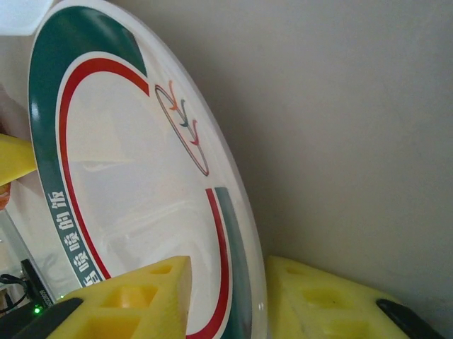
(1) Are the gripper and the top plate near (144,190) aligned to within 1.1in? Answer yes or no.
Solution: no
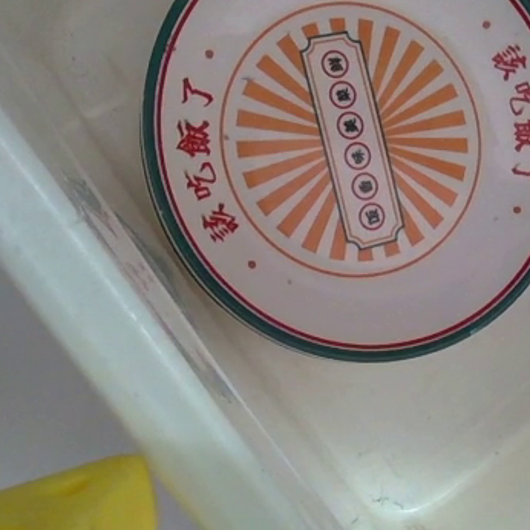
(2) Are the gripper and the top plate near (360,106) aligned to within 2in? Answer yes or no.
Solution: yes
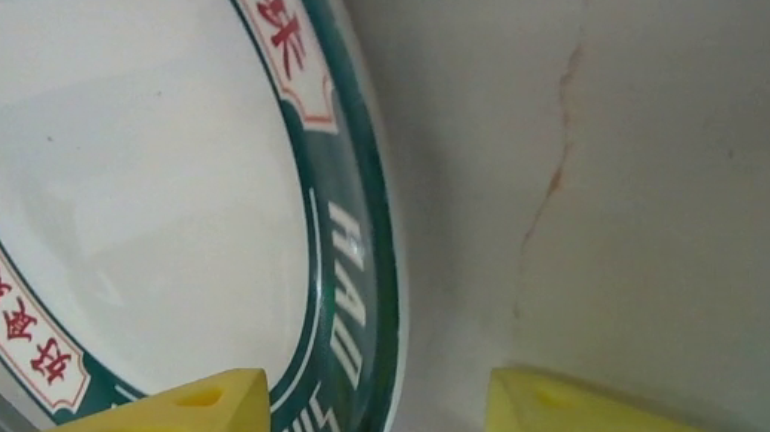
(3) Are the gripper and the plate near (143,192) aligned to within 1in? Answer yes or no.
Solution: no
